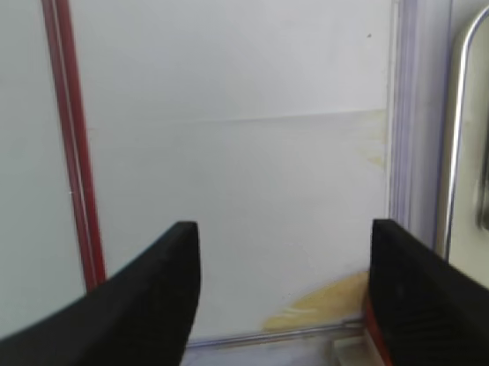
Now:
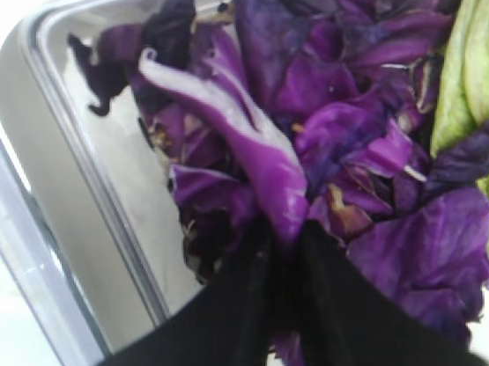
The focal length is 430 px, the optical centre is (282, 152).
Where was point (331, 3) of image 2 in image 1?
out of view
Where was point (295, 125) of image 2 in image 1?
out of view
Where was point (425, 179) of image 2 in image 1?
out of view
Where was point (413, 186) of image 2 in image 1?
out of view
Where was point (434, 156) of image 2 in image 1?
out of view
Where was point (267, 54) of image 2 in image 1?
out of view
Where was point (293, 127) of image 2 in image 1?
out of view
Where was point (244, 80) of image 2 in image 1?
out of view
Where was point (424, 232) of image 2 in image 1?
out of view
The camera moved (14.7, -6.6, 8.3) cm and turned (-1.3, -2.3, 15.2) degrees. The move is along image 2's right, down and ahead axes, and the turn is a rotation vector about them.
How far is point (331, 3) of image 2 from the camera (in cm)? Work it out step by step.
Match in image 1: out of view, so can't triangulate
Depth by eye ≈ 11.5 cm
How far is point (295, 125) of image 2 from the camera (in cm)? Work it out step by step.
Match in image 1: out of view, so can't triangulate
Depth by eye ≈ 11.2 cm
